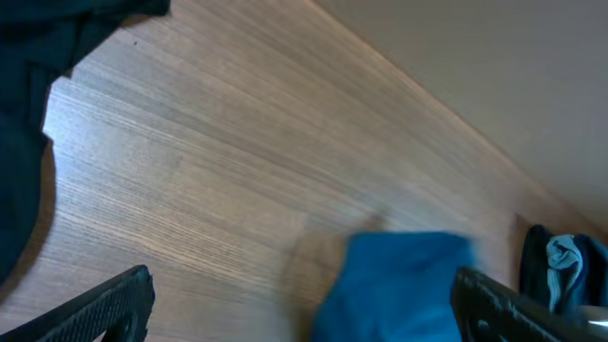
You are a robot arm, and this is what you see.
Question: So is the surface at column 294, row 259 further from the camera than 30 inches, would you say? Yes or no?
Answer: No

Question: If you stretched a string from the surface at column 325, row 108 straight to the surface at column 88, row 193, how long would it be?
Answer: Approx. 11.3 inches

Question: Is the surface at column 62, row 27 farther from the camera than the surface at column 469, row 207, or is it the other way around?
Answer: The surface at column 469, row 207

